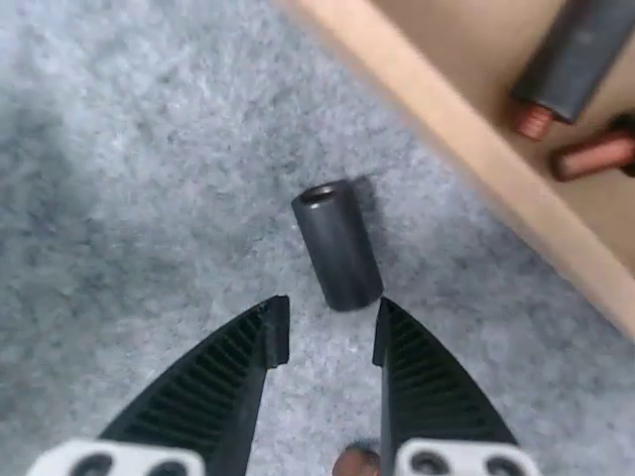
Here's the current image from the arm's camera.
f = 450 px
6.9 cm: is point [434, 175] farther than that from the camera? Yes
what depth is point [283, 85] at 12.2 cm
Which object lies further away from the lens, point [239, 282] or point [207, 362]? Point [239, 282]
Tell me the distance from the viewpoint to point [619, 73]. 12.1 cm
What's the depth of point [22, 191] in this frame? 13.2 cm
